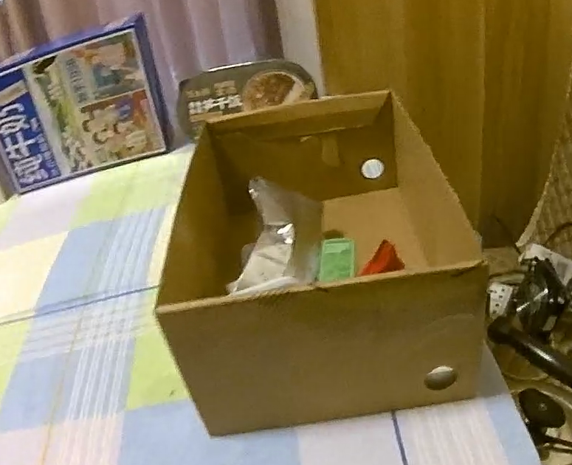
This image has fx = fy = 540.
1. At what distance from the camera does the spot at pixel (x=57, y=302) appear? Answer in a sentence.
The estimated depth of the spot at pixel (x=57, y=302) from the camera is 60.5 centimeters.
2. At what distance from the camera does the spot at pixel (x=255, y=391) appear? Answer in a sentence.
The estimated depth of the spot at pixel (x=255, y=391) from the camera is 37.8 centimeters.
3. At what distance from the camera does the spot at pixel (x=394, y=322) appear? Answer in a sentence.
The estimated depth of the spot at pixel (x=394, y=322) from the camera is 34.5 centimeters.
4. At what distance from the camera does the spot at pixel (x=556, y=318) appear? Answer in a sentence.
The estimated depth of the spot at pixel (x=556, y=318) from the camera is 80.8 centimeters.
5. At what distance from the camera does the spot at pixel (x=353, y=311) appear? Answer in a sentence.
The estimated depth of the spot at pixel (x=353, y=311) from the camera is 33.9 centimeters.
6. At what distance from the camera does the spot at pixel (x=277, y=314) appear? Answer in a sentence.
The estimated depth of the spot at pixel (x=277, y=314) from the camera is 34.0 centimeters.
